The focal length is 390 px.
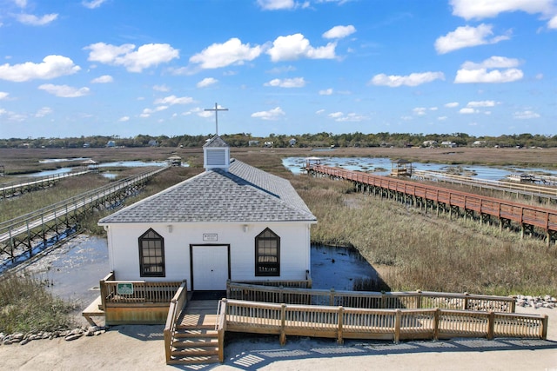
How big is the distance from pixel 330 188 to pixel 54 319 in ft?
120

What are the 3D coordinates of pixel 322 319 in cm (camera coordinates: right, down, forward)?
(128, 391, 1148)

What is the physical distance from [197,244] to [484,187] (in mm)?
38504

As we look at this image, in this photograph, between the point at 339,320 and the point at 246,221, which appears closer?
the point at 339,320

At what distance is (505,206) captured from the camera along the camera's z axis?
83.7 feet

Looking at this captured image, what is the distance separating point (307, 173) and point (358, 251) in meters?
44.1

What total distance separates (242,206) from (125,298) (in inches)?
194

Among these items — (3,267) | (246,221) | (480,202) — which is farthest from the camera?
(480,202)

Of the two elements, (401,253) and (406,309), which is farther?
(401,253)

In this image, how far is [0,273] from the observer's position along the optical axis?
18.8 m

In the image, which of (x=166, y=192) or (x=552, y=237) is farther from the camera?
(x=552, y=237)

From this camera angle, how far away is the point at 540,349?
10820mm

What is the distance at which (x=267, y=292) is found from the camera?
1273 cm

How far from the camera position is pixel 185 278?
45.3 ft

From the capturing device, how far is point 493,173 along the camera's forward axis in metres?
66.9

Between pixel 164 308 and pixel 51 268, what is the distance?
34.0 ft

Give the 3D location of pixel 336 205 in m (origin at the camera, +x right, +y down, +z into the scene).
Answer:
(5.06, 1.75, 34.41)

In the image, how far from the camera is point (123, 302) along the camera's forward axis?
41.4 ft

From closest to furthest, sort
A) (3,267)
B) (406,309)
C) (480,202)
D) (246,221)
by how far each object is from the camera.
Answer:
(406,309)
(246,221)
(3,267)
(480,202)

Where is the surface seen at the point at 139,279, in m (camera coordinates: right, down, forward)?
(-4.86, 3.29, 13.77)

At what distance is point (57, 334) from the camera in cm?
1226

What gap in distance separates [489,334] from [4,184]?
49.9 metres

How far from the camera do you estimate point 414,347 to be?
36.1 ft
